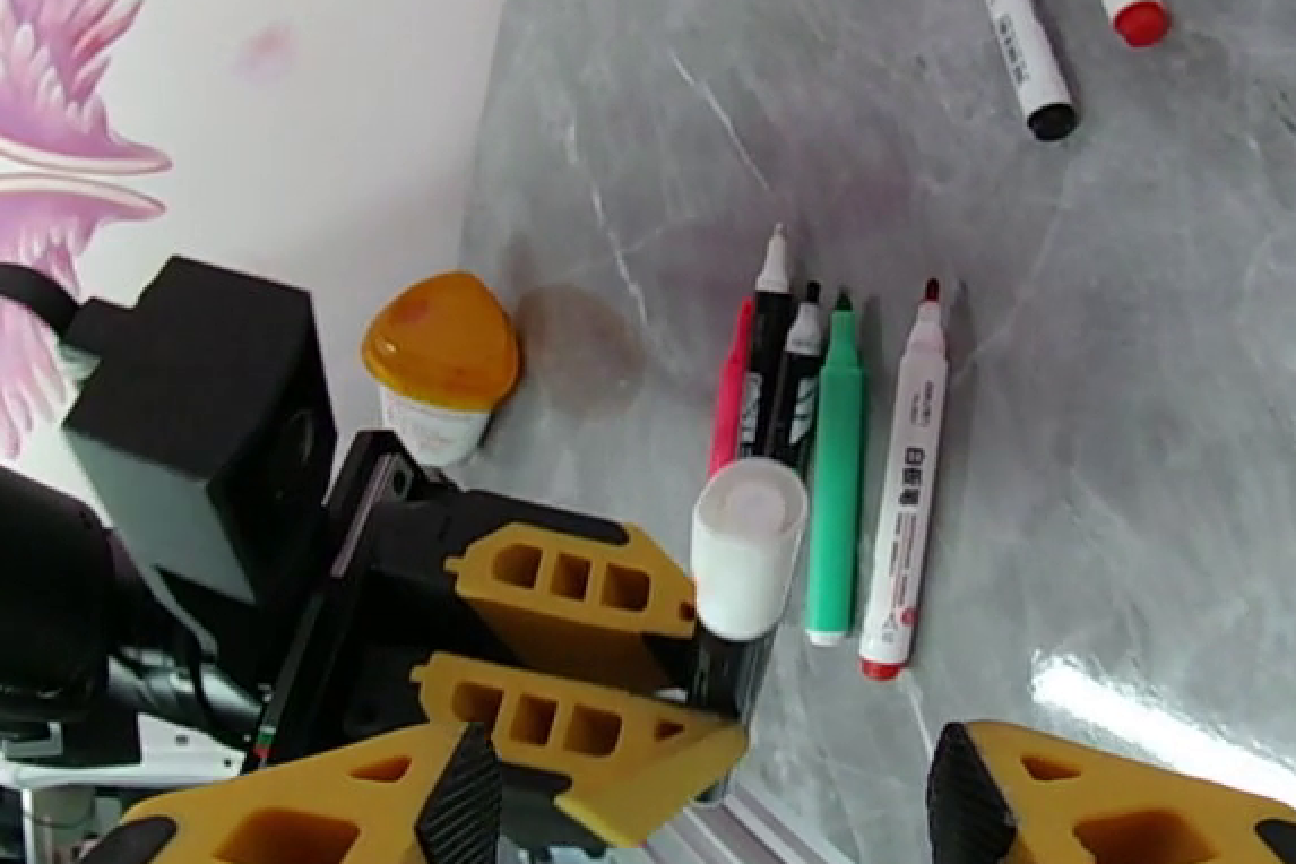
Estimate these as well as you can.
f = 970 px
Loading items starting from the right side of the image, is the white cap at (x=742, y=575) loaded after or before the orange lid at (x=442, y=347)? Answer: before
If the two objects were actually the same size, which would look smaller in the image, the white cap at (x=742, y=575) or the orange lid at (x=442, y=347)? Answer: the orange lid
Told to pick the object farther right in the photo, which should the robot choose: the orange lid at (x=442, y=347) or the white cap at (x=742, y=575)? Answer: the white cap
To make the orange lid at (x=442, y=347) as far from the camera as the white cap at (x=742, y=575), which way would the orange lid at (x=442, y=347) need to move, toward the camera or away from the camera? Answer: toward the camera
